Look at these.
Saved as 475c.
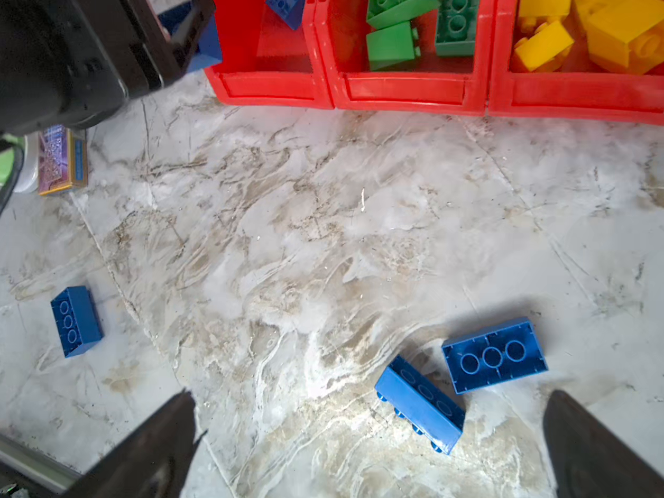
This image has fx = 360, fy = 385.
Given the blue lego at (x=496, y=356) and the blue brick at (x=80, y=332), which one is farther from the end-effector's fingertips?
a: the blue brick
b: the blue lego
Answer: a
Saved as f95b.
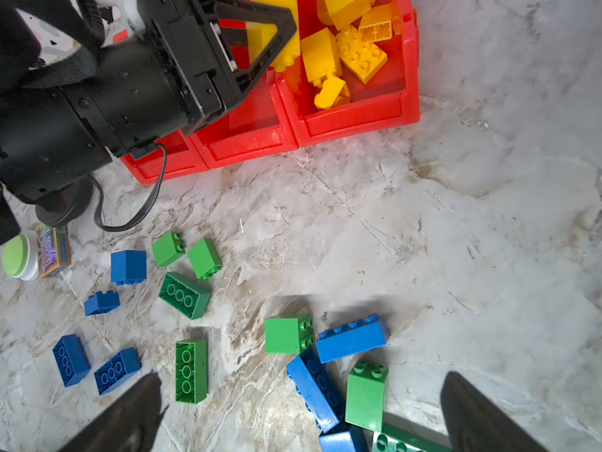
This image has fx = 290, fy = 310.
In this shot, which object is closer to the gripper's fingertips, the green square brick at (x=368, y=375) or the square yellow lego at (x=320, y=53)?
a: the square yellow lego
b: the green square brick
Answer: b
